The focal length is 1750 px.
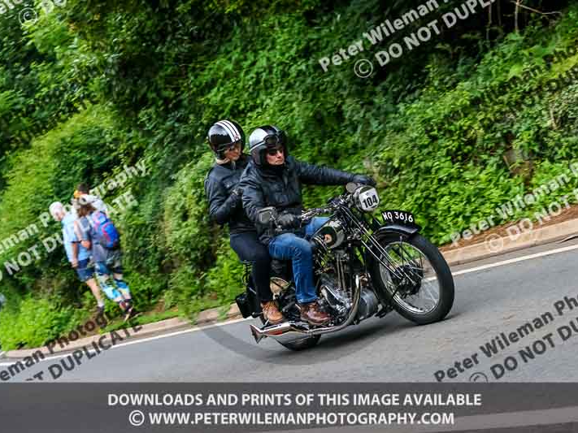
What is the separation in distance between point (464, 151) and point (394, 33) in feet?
17.3

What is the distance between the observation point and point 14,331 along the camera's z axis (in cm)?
3418

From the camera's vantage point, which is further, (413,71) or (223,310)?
(413,71)

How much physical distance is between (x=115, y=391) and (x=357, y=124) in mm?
11023

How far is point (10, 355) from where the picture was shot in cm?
3233

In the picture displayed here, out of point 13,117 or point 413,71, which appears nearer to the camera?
point 413,71

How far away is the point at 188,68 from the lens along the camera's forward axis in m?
35.6

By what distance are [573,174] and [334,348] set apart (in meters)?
5.86

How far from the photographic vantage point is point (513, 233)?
67.3 ft

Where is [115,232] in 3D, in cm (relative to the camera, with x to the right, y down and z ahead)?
(-284, 27, 2871)

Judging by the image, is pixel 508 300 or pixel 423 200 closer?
pixel 508 300

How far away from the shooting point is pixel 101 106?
124ft

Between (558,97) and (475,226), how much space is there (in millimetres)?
2117

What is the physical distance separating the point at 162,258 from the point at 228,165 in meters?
14.3

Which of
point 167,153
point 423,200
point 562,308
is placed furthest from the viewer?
point 167,153

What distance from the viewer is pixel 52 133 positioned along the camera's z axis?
41.7 m

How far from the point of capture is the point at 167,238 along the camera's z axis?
98.0 ft

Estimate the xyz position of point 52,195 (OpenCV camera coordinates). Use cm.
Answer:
(-521, -47, 3861)

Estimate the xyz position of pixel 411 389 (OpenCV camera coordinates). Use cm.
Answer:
(86, 121, 1229)

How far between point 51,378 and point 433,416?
467 inches

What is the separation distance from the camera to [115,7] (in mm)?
32386

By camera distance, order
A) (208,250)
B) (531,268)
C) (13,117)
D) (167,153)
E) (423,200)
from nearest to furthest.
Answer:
(531,268) → (423,200) → (208,250) → (167,153) → (13,117)

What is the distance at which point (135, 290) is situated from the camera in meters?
30.8
